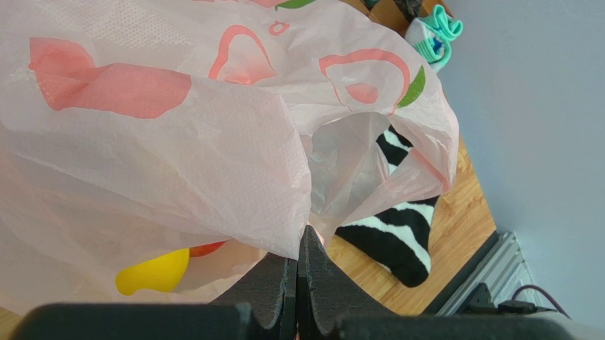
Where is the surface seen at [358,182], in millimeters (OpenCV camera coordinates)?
(25, 6, 176)

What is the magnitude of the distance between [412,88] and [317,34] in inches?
1.77

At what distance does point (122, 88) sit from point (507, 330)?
0.379 feet

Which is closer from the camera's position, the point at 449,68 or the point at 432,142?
the point at 432,142

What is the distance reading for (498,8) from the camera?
78.3cm

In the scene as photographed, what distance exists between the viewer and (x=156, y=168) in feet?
0.369

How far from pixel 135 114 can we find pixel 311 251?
0.065 m

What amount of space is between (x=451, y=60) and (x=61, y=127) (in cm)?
87.3

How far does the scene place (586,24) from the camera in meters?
0.697

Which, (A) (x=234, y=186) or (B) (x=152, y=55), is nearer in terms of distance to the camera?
(A) (x=234, y=186)

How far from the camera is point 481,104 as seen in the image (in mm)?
840

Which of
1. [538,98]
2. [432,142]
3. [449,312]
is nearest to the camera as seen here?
[432,142]

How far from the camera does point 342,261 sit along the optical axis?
53.2 centimetres

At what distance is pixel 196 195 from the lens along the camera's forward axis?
0.369 ft

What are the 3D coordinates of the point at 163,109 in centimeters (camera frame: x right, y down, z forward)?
(-4.1, -1.8, 11.6)

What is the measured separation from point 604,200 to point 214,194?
0.867 meters

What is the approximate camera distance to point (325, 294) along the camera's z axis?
0.277ft

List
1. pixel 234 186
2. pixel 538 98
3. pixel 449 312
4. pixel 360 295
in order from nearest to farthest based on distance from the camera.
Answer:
pixel 360 295, pixel 234 186, pixel 449 312, pixel 538 98

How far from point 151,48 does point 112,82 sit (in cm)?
2.7

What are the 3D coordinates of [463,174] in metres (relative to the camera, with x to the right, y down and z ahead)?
(0.331, 0.009, 0.807)

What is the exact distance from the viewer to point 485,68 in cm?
82.0

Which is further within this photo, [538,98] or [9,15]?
[538,98]

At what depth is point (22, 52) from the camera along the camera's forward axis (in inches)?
4.73
